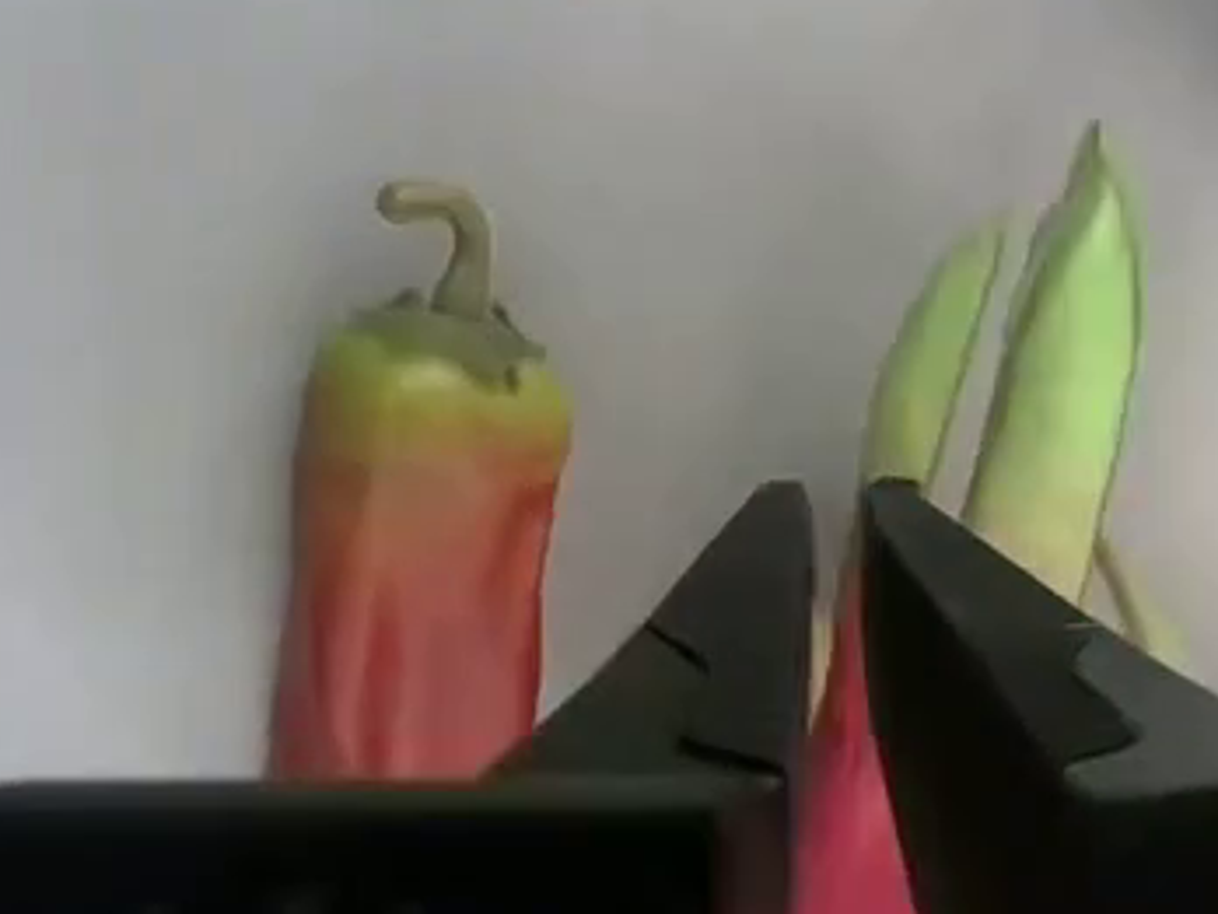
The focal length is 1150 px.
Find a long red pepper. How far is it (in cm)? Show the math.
Position in the image: (411, 551)
Edges: (296, 474), (554, 500)
Apparent size = √((554 - 296)² + (500 - 474)²) = 259 px
Real size ≈ 3.6 cm
Depth = focal length × real size / apparent size = 1150 × 3.6 / 259 = 16.0 cm
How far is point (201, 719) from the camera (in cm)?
17.9
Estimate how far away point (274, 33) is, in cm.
16.7
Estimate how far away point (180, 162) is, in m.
0.166
